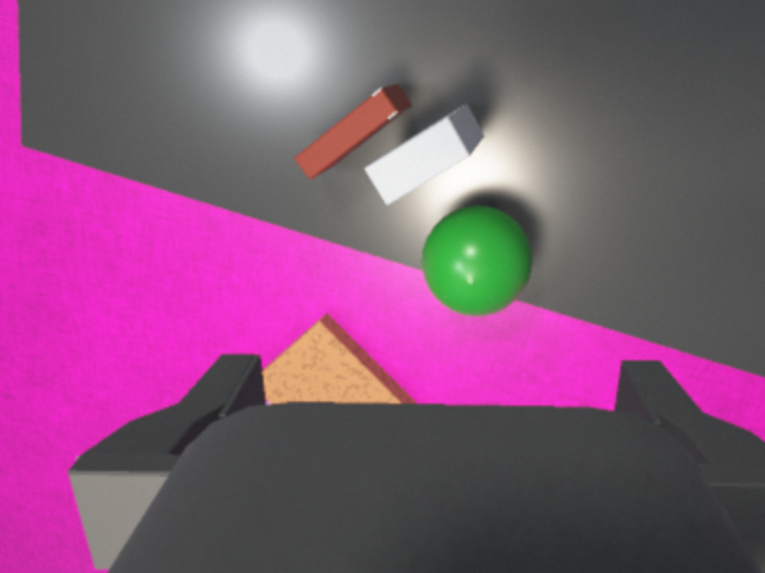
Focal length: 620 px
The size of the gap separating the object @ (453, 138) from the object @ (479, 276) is 2.6 cm.
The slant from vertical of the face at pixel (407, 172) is 90 degrees.
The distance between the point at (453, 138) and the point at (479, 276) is 7.7 cm.
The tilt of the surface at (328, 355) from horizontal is 0 degrees.
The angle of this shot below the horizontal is 64 degrees.
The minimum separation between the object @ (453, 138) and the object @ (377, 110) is 1.4 cm.
